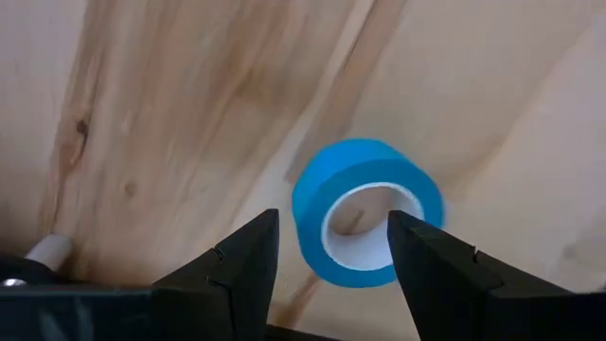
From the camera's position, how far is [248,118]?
0.410ft

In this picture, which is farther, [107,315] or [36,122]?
[36,122]

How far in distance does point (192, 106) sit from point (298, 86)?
0.139ft

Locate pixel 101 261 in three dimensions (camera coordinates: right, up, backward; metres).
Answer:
(-0.093, -0.041, -0.139)

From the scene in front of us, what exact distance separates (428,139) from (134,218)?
5.43 inches

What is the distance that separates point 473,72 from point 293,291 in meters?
0.140

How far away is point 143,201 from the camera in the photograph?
131mm

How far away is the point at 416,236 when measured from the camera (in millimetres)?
82

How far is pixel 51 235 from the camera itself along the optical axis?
0.425ft

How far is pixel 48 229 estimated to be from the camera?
0.422ft

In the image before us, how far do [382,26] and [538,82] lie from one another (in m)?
0.083

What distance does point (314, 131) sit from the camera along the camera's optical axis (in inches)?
5.21

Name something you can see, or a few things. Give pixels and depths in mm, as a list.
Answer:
- blue tape roll [367, 225]: 158 mm

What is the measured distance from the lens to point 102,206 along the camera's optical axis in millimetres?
129

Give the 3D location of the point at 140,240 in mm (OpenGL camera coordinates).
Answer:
(-75, -30, -138)

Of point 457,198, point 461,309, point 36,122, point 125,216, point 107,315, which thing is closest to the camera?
point 107,315

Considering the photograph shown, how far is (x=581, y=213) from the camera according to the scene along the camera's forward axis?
0.184 m

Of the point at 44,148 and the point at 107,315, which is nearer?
the point at 107,315
